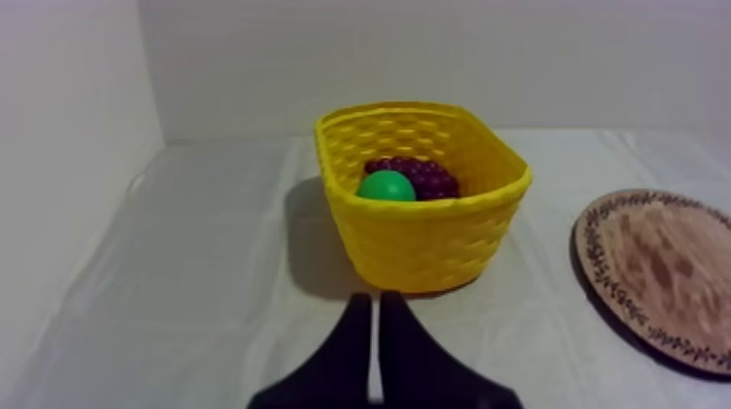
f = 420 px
Tell me if the yellow basket at (419, 245) would slide into a 0.08 meters opening without touching the sides. Answer yes or no. Answer: No
Looking at this photo, what's the depth of the yellow basket at (419, 245) in meters? Number only. Answer: 0.357
